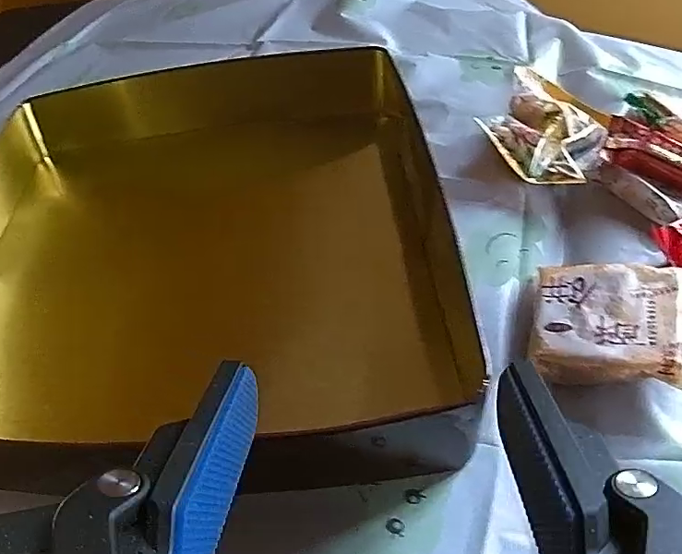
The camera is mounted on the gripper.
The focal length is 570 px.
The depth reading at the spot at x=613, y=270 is 24.7 cm.
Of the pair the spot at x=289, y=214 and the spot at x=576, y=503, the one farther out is the spot at x=289, y=214.
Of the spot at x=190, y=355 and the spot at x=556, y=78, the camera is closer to the spot at x=190, y=355.
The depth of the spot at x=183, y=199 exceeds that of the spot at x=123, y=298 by 5.1 cm.
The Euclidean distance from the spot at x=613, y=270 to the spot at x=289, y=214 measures 17.9 cm.
